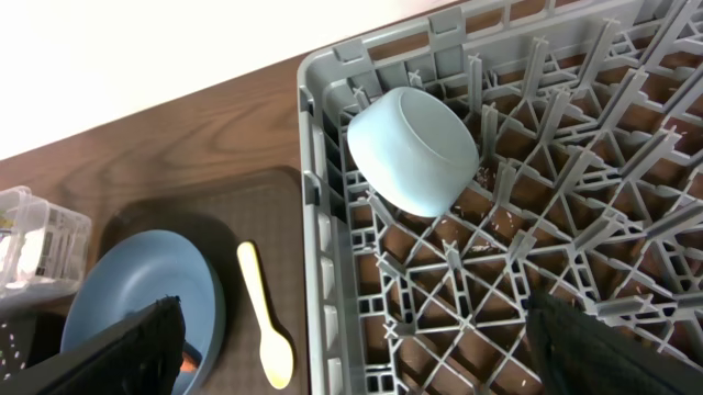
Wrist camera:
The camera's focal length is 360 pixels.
Set the gripper width for the white bowl: how wide is it?
[a] 0.103 m [b] 0.216 m
-> a
